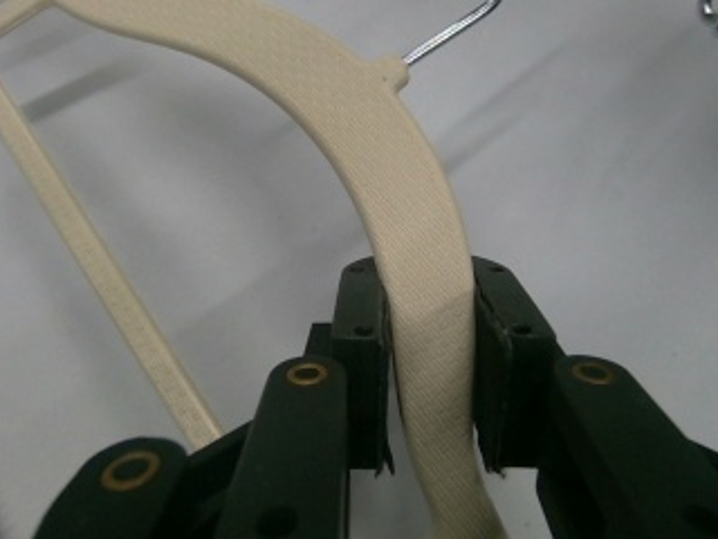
1. Is it the case that pixel (x=265, y=302) is closer to the camera than pixel (x=528, y=362)?
No.
2. In this picture, how far from the camera is pixel (x=454, y=225)?
About 8.3 centimetres.
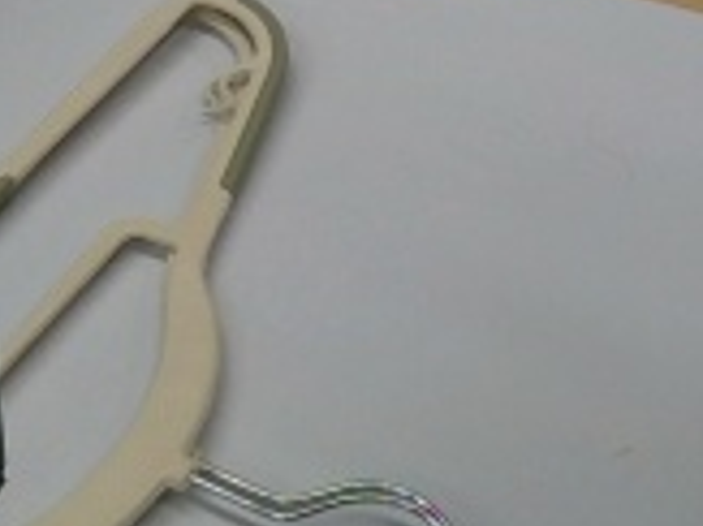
3. Is it the case that pixel (x=674, y=49) is closer to the camera than pixel (x=40, y=286)?
No.
4. In this picture, how far from the camera is pixel (x=127, y=6)?
About 42.3 centimetres.
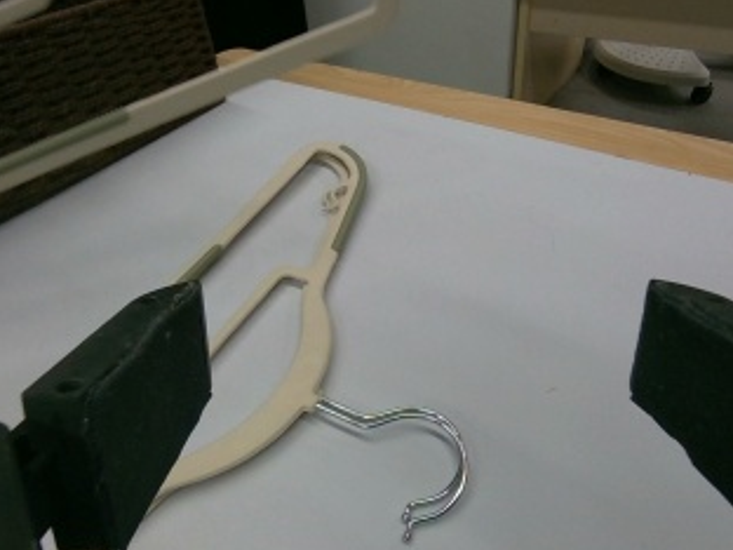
5. Is it the case that pixel (x=588, y=520) is closer to the camera than pixel (x=698, y=440)?
No.
6. In this picture, how far from the camera is pixel (x=41, y=473)?
About 6.2 centimetres.
